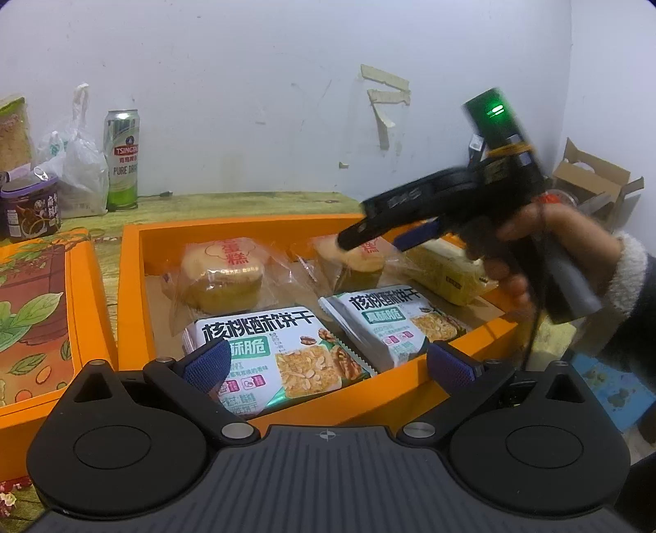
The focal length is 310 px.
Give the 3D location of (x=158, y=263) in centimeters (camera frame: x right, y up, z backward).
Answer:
(-16.3, 0.4, -26.6)

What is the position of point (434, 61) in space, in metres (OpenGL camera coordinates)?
(0.298, 0.576, -0.680)

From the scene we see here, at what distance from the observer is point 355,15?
51.3 cm

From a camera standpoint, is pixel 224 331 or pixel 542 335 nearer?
pixel 224 331

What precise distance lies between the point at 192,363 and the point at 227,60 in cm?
55.6

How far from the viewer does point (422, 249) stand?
1.084 ft

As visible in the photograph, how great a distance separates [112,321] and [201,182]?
401 millimetres

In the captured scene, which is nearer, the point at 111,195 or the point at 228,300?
the point at 228,300

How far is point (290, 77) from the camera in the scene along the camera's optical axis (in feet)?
1.735

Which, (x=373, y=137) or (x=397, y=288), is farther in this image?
(x=373, y=137)

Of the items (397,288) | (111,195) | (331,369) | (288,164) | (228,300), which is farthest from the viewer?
(288,164)

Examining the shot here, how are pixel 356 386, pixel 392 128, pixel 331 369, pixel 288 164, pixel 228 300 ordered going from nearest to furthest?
pixel 356 386, pixel 331 369, pixel 228 300, pixel 288 164, pixel 392 128

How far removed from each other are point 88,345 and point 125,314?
0.101 ft

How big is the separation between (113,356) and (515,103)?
1.410 m

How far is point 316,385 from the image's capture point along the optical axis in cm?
15.3

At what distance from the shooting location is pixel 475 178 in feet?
0.632

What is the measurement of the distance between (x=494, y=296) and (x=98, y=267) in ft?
1.482

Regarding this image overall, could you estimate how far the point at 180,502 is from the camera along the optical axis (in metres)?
0.037

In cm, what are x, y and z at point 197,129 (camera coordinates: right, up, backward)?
(-23.7, 25.3, -48.9)

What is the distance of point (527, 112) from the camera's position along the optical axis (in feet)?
3.399

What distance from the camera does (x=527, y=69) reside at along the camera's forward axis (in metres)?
0.912

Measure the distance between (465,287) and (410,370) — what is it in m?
0.184

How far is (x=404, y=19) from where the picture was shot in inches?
22.40
